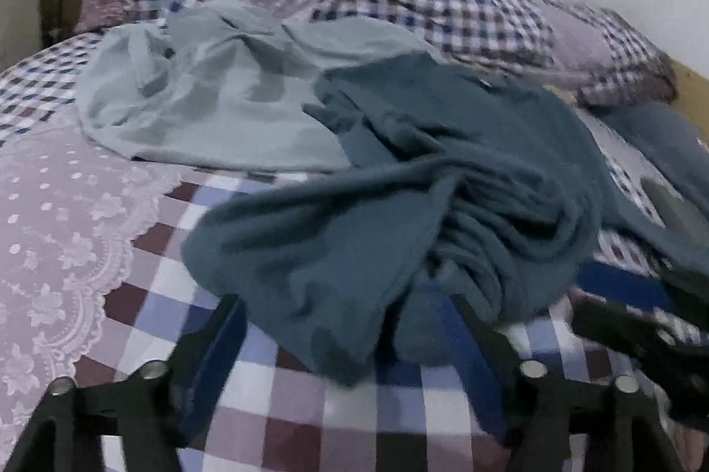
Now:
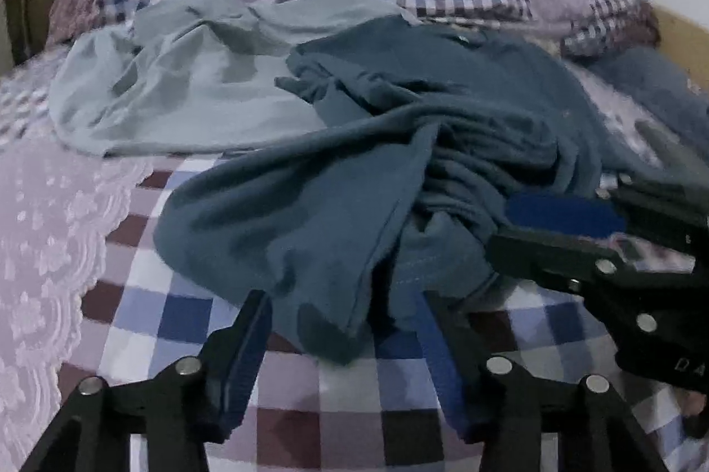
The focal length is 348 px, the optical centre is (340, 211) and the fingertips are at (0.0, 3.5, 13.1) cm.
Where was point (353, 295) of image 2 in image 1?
[365, 327]
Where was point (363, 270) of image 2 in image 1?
[376, 306]
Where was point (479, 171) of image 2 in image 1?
[488, 224]
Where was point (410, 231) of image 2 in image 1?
[421, 276]
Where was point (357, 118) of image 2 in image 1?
[380, 159]
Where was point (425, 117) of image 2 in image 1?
[445, 169]
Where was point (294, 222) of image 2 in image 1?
[317, 255]
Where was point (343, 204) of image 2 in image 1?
[363, 244]
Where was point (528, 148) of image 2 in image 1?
[535, 204]
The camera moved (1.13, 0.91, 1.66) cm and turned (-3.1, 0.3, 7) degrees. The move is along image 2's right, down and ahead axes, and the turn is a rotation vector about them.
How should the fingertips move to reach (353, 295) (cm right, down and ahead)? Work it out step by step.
Match in image 1: (365, 327)
Lens distortion: too large to triangulate
Estimated depth ≈ 13.4 cm
Right of the camera = (x - centre x) · depth / focal length = (353 - 340) · 13.4 / 348 = 0.5 cm
Down from the camera = (y - centre y) · depth / focal length = (295 - 211) · 13.4 / 348 = 3.2 cm
Offset = (right, down, depth) - fingertips = (0.5, 3.2, 13.4) - (0.0, 3.5, 13.1) = (0.5, -0.3, 0.3) cm
Would the fingertips close on that exact spot? yes
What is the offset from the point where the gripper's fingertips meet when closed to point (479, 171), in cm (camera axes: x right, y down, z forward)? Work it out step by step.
Match in image 1: (488, 224)
Lens distortion: too large to triangulate
Estimated depth ≈ 20.1 cm
Right of the camera ≈ 8.6 cm
Down from the camera ≈ -2.4 cm
Offset = (right, down, depth) - fingertips = (8.6, -2.4, 20.1) - (0.0, 3.5, 13.1) = (8.6, -5.9, 7.0) cm
Would the fingertips close on that exact spot? no
